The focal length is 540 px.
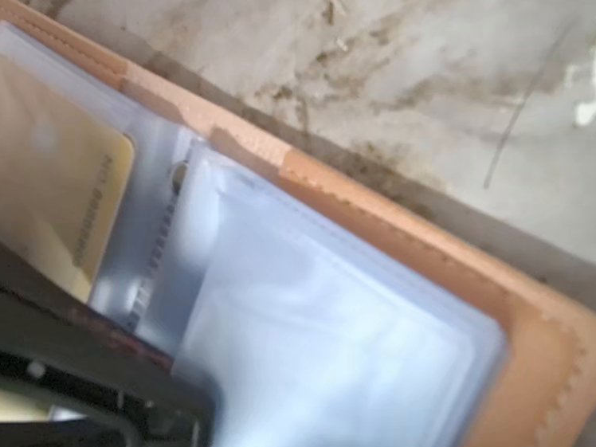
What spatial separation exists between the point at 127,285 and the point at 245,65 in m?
0.050

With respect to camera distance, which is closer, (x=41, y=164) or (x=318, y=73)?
(x=318, y=73)

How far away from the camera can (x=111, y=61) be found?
0.121 m

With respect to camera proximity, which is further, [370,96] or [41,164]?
[41,164]

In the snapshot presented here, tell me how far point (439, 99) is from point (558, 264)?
0.030 meters

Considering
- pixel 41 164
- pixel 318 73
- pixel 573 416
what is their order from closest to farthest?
pixel 573 416 → pixel 318 73 → pixel 41 164

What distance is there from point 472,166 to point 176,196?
5.8 centimetres

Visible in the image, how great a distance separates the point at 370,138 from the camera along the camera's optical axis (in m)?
0.095

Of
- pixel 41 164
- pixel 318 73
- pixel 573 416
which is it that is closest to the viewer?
pixel 573 416

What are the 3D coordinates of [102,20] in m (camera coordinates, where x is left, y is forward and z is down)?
(0.047, 0.126, -0.046)

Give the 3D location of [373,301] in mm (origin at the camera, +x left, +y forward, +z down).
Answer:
(-12, 87, 12)

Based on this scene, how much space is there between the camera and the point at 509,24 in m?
0.084

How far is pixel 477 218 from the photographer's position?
86 mm

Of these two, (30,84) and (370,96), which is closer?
(370,96)

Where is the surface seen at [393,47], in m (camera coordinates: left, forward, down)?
(-0.016, 0.092, -0.028)

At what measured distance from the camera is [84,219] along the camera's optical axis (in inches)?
4.49

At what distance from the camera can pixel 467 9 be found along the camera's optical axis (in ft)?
0.283

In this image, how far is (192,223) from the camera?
10.6cm

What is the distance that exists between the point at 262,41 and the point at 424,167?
1.58 inches

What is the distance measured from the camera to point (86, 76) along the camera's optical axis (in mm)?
121

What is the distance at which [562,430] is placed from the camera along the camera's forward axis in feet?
0.256

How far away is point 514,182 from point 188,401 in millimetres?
65

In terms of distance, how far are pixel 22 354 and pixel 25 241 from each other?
4.8 centimetres
